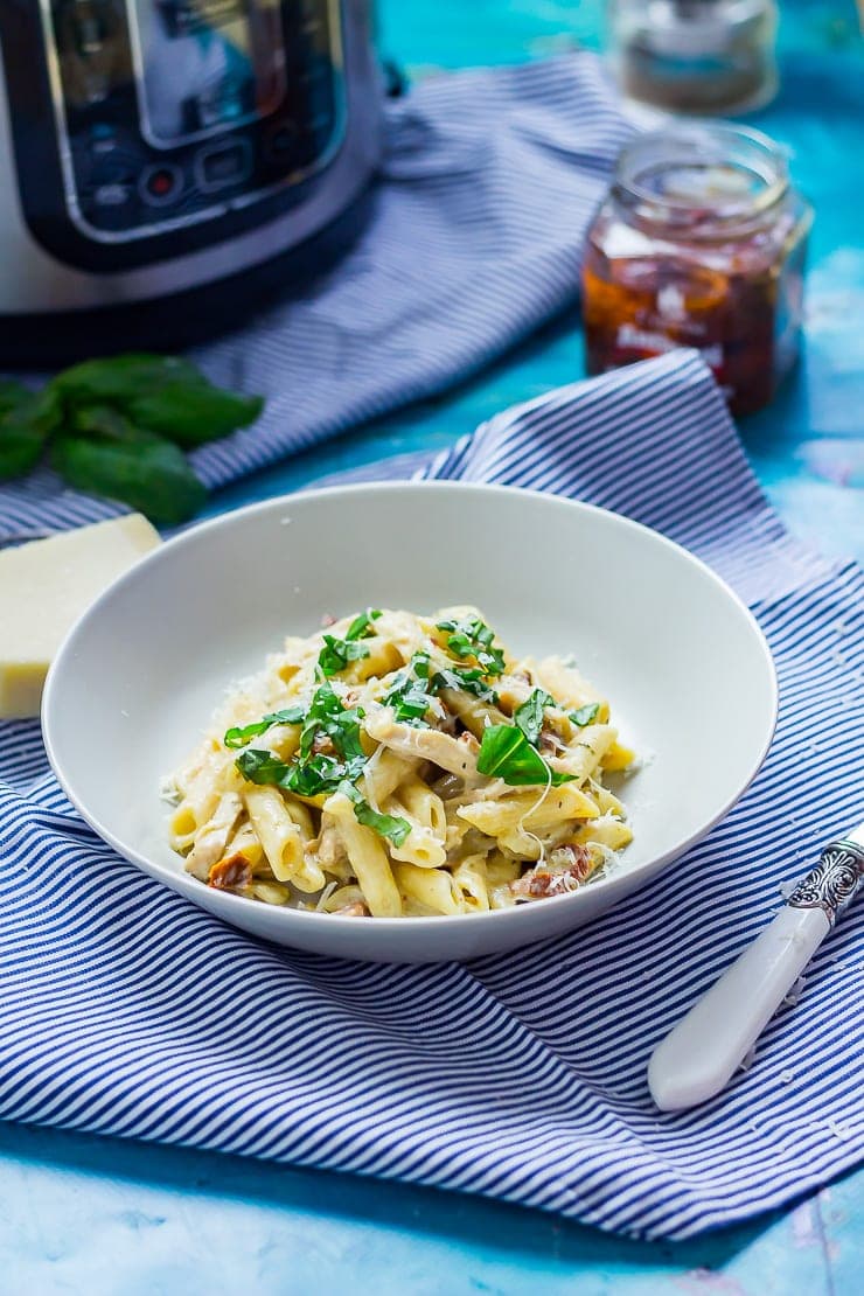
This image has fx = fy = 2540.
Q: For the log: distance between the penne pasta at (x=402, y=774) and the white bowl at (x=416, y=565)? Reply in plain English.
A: The penne pasta at (x=402, y=774) and the white bowl at (x=416, y=565) sit about 5.0 in from each other.
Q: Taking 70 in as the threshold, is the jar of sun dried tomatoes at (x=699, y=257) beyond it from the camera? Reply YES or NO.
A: NO
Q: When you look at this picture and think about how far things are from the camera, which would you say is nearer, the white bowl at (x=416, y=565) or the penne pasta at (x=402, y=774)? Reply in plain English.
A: The white bowl at (x=416, y=565) and the penne pasta at (x=402, y=774) differ in depth, and the closer of them is the penne pasta.
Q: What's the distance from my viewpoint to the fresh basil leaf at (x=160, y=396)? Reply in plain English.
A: In camera coordinates, the fresh basil leaf at (x=160, y=396) has a depth of 35.8 in.
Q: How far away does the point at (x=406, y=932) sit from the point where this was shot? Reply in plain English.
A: Seen from the camera, the point at (x=406, y=932) lies at a depth of 26.1 in.
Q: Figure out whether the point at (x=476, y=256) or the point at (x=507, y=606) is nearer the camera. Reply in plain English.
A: Between the point at (x=507, y=606) and the point at (x=476, y=256), the one more in the foreground is the point at (x=507, y=606).
